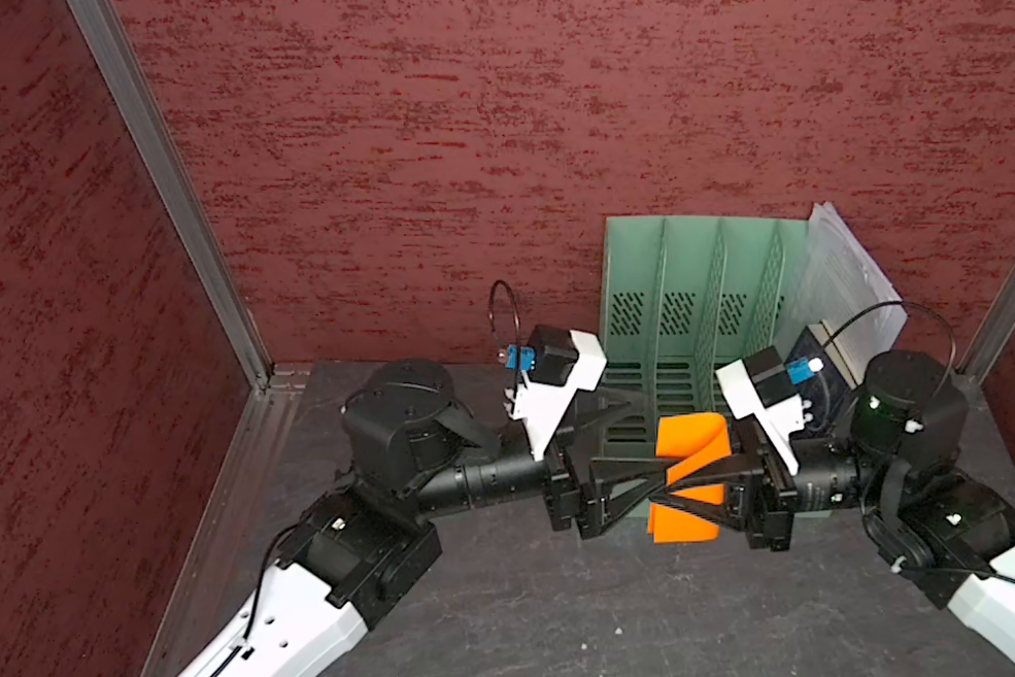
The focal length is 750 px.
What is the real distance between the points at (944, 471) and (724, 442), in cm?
16.2
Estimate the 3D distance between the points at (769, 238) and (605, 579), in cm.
53.5
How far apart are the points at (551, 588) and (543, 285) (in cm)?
46.5
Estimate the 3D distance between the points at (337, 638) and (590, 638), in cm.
51.1
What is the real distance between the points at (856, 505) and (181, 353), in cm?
92.3
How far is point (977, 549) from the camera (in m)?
0.504
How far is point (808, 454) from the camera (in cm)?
56.6
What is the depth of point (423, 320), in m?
1.186
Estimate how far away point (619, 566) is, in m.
1.007
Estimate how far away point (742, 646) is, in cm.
93.4
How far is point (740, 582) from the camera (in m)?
0.990
